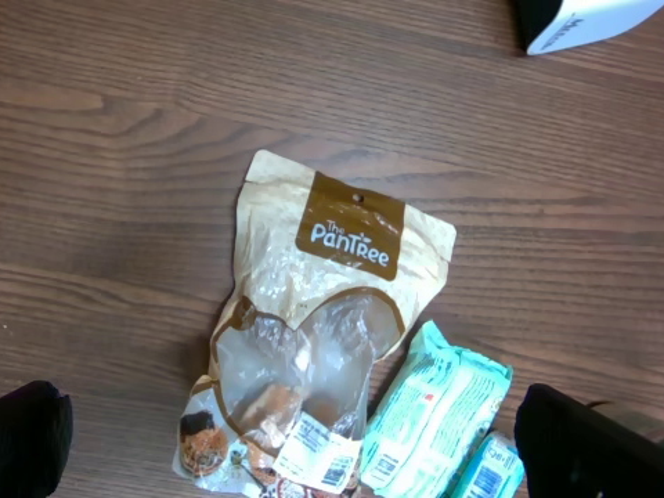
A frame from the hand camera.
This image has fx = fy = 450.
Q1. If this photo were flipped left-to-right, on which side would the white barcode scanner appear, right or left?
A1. left

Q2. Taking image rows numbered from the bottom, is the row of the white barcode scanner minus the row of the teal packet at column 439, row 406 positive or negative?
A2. positive

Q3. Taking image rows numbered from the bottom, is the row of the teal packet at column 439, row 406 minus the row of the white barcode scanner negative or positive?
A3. negative

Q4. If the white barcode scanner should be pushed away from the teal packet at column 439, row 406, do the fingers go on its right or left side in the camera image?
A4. left

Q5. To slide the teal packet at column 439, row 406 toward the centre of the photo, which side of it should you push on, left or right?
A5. right

